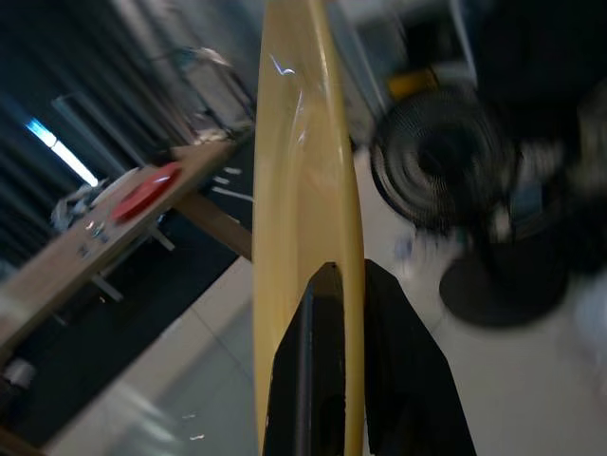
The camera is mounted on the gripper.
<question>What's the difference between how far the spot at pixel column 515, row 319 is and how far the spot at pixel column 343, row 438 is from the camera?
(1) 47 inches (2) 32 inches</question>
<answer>(2)</answer>
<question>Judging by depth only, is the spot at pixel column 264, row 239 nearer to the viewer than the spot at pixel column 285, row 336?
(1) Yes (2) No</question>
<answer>(2)</answer>
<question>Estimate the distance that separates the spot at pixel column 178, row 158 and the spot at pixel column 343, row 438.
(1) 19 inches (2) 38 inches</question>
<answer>(2)</answer>
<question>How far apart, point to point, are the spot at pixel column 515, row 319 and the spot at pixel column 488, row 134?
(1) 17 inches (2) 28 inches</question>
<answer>(1)</answer>
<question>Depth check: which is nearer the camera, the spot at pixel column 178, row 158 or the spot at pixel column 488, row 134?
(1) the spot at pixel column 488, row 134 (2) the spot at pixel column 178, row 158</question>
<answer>(1)</answer>
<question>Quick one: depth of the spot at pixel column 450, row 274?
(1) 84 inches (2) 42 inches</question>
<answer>(2)</answer>
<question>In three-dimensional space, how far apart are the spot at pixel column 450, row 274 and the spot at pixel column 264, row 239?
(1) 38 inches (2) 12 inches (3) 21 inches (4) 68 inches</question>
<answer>(1)</answer>
